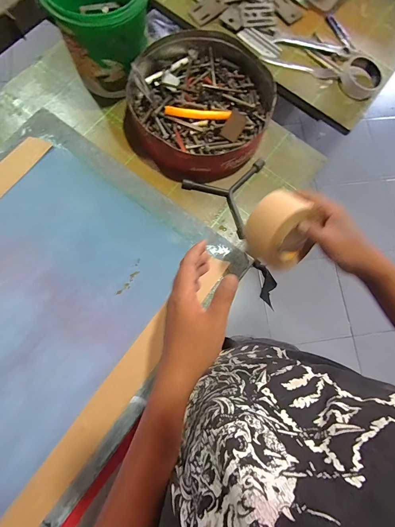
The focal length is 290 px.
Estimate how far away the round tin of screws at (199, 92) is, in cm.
56.0
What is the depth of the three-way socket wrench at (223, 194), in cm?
55.8
